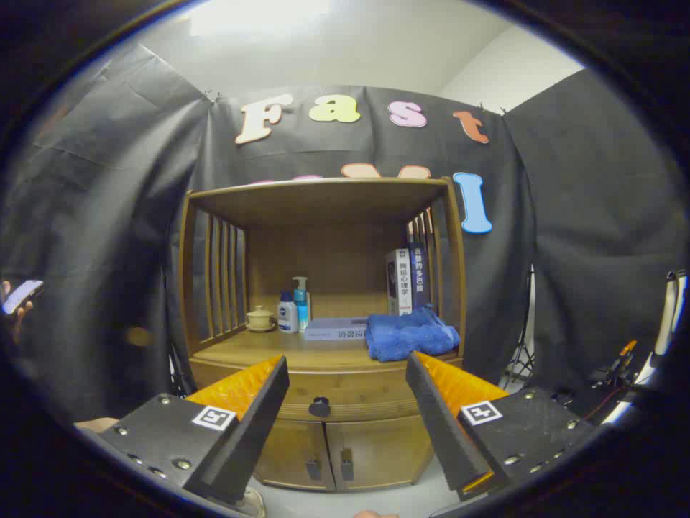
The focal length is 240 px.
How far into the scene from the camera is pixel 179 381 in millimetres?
716

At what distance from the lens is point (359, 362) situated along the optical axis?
0.391m

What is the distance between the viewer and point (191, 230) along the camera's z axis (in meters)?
0.438

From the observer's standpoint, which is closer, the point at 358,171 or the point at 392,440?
the point at 392,440

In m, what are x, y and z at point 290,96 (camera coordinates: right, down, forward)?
(-0.305, -1.048, 0.978)

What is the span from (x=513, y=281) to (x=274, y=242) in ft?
3.271

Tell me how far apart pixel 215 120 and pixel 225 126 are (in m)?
0.104

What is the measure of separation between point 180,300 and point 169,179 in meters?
0.759

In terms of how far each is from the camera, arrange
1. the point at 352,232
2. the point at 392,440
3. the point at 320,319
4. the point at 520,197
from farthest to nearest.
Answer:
the point at 520,197, the point at 352,232, the point at 320,319, the point at 392,440

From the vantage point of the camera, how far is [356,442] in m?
0.335

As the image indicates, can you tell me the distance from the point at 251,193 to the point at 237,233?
31.7 centimetres

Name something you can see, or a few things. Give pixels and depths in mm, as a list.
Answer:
- countertop (256, 352): 444 mm

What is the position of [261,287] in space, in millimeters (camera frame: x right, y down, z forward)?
(-280, 107, 747)

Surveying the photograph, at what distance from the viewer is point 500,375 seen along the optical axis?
33.03 inches

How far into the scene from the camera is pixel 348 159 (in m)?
0.915

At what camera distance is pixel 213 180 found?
89.2 cm

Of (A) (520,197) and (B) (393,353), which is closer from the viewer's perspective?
(B) (393,353)

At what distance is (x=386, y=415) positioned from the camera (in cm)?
34.6
